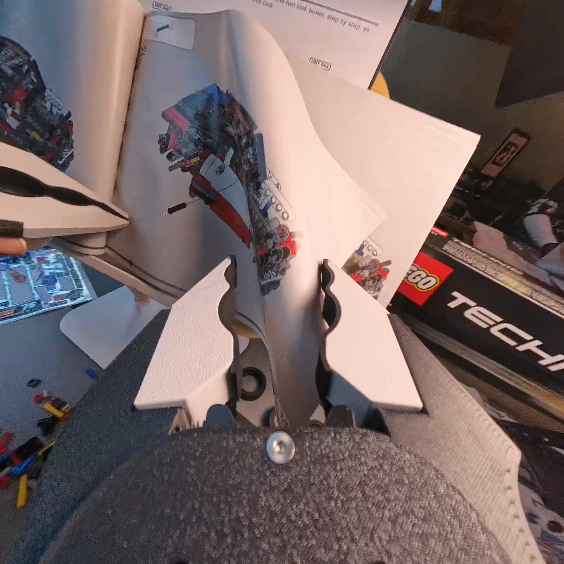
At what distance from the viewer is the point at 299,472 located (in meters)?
0.046

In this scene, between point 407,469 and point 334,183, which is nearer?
point 407,469

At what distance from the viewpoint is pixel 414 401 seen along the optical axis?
6.2 centimetres

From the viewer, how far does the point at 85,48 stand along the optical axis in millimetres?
165

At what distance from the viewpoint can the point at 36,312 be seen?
326 mm

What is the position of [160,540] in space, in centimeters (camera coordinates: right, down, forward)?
(-2.0, 4.2, 3.8)

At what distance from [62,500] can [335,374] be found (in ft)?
0.211

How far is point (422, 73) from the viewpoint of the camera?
2.590 metres

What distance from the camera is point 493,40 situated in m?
2.305

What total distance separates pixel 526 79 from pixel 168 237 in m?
0.283

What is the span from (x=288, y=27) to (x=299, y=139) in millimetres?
85

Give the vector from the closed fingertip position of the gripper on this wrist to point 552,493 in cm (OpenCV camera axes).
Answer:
(20.4, 17.4, 2.6)

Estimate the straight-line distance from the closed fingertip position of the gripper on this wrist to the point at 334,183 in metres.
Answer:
0.070

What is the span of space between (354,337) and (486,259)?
18.9 centimetres

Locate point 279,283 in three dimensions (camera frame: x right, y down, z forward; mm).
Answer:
(-2, 1, 131)

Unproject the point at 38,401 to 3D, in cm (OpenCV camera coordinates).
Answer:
(-26.2, 12.9, 25.5)

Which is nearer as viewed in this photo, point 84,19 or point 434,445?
point 434,445

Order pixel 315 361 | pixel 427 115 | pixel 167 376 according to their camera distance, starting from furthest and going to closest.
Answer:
pixel 427 115, pixel 315 361, pixel 167 376

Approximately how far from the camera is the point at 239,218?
0.176 metres

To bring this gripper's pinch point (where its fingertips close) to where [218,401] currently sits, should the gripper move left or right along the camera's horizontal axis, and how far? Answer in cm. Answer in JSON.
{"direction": "left", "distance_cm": 1.8}

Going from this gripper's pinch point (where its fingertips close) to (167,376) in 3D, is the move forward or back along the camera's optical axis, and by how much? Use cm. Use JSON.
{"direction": "back", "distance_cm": 8.5}

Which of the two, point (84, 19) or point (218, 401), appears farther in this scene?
point (84, 19)

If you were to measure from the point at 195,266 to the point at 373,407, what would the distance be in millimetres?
164

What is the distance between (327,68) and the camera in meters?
0.165

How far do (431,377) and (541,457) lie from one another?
0.210 meters

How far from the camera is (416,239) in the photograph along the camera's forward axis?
6.81 inches

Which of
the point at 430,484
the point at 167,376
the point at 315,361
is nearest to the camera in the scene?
the point at 430,484
